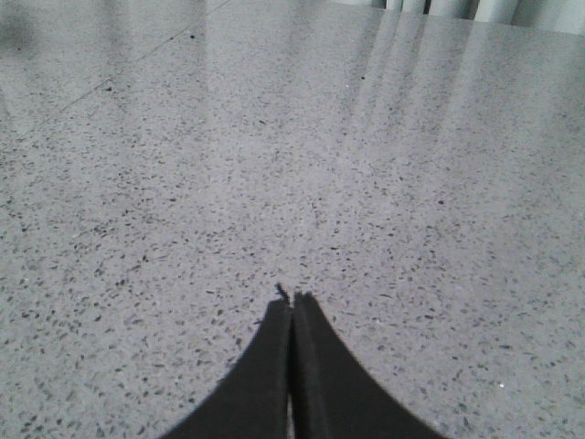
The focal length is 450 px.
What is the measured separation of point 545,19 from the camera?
1.890 feet

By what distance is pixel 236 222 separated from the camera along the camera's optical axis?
8.83 inches

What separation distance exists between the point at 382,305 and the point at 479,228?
83 millimetres

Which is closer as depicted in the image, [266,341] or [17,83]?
[266,341]

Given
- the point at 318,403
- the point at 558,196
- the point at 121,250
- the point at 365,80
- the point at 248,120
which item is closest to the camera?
the point at 318,403

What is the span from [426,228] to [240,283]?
0.10 m

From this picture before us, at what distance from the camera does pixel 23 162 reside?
0.25 meters

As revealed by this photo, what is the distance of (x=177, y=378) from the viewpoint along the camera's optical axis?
15.7cm

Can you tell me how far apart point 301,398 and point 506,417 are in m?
0.11

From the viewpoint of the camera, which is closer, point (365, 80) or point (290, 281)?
point (290, 281)

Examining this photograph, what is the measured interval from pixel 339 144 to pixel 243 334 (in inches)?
6.36

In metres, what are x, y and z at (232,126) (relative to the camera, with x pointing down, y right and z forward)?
(-0.055, -0.038, 0.303)

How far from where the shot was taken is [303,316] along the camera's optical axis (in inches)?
3.92

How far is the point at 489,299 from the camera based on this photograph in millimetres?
199

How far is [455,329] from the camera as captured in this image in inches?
7.24

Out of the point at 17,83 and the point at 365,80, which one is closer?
the point at 17,83

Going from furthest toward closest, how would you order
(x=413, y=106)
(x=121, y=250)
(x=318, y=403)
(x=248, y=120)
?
1. (x=413, y=106)
2. (x=248, y=120)
3. (x=121, y=250)
4. (x=318, y=403)

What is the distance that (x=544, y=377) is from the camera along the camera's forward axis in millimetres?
170

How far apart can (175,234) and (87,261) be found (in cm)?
3.9

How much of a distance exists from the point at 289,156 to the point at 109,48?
0.730ft

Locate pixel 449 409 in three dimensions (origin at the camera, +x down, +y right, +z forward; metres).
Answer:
(0.069, 0.055, 0.157)

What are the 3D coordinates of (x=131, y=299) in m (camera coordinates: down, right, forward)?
(0.036, -0.064, 0.182)

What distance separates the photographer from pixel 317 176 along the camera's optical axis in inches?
10.36
